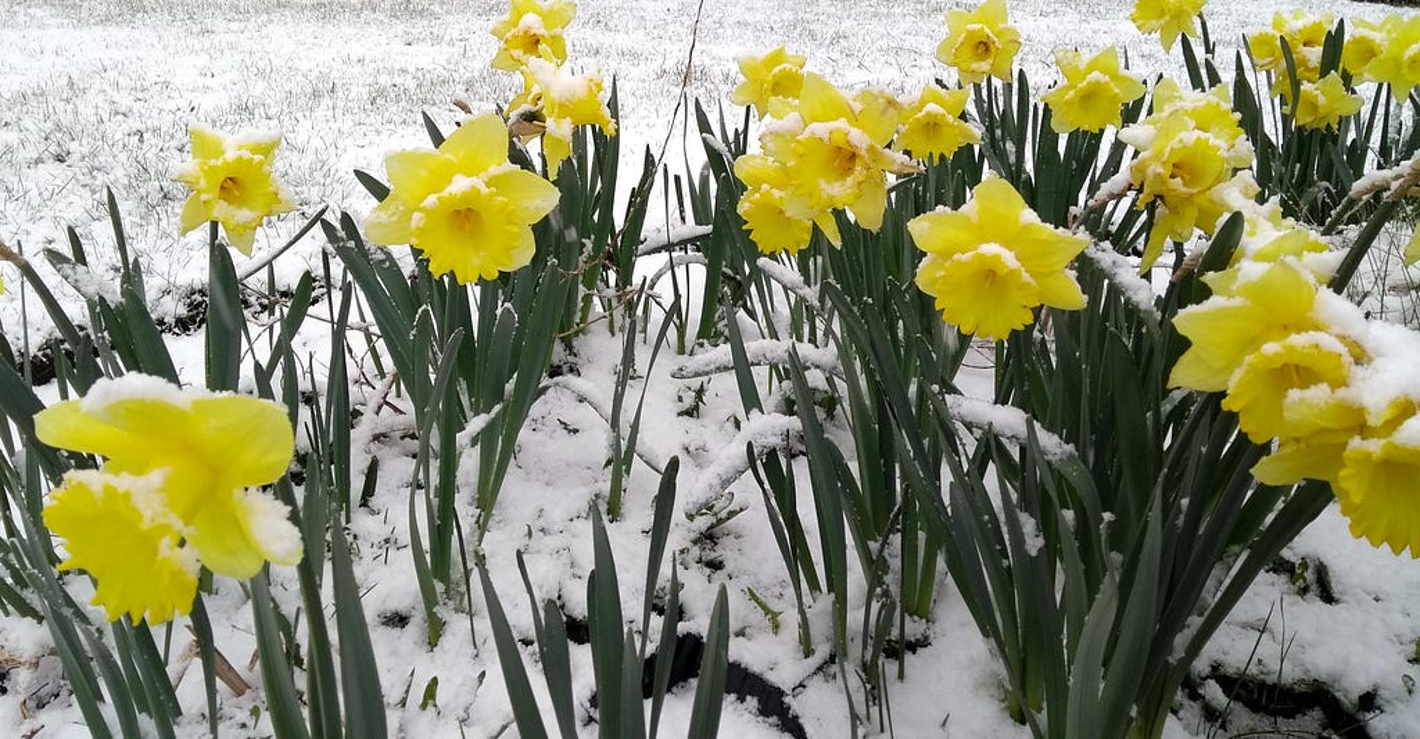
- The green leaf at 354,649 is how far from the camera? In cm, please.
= 36.7
